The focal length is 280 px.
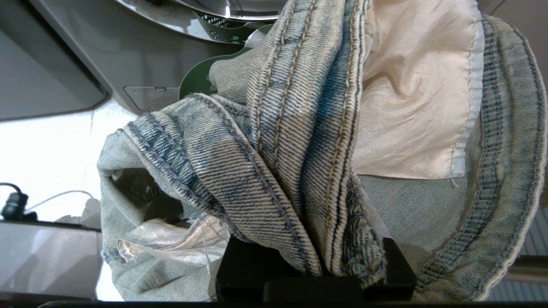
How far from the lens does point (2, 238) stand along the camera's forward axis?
1.290ft

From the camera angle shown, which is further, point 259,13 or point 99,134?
point 99,134

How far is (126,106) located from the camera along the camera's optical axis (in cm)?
68.8

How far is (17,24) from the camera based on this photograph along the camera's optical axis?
0.461m

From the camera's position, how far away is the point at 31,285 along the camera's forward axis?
38.1 centimetres

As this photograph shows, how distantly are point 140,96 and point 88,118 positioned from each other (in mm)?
206

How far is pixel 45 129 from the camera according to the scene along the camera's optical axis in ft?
2.288

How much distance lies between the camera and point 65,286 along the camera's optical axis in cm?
38.4

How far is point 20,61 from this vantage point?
1.701 feet

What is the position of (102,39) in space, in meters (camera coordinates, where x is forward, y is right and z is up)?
(0.459, -0.290, 0.194)

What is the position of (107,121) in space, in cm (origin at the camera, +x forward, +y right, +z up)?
(72.3, -44.3, 8.7)

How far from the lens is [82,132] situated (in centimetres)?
70.6

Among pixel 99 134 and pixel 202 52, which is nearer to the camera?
pixel 202 52

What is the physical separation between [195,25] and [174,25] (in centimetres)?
3.2

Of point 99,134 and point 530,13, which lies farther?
point 99,134

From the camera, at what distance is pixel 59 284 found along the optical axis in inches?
15.09

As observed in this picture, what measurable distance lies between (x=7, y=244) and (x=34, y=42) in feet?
1.170

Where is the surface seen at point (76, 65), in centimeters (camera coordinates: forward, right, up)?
(59.5, -43.3, 19.5)

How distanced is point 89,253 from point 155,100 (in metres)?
0.376

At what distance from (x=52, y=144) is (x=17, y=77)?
0.633ft

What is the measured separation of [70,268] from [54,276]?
0.91 inches
